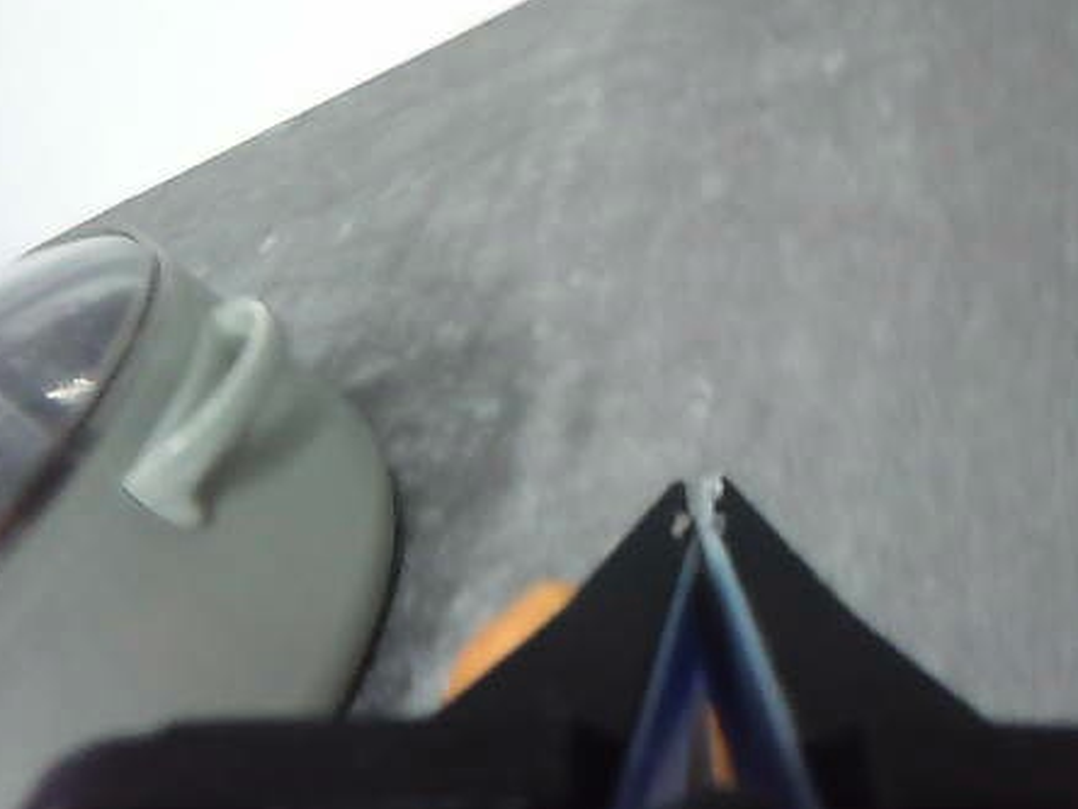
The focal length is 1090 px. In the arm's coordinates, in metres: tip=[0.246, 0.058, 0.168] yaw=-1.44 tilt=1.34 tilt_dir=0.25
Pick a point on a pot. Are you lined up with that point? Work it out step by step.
Pot: at (176, 596)
Where the gripper would land if lowered vertically: below the image
Error right in the image ~ -0.202 m
Error up in the image ~ 0.111 m
Image right, in the arm's axes = (cos(yaw), sin(yaw)) = (cos(-1.44), sin(-1.44)) = (0.130, -0.991)
Image up, in the arm's axes = (-sin(yaw), cos(yaw)) = (0.991, 0.130)
Move = error right * image right + error up * image up = -0.202 * (0.130, -0.991) + 0.111 * (0.991, 0.130) = (0.084, 0.215) m
Goal = tip + move = (0.246, 0.058) + (0.084, 0.215) = (0.330, 0.273) m
Distance to move = sqrt(0.084**2 + 0.215**2) = 0.231 m
Lined up (within 0.02 m)? 0.231 >= 0.02, so no
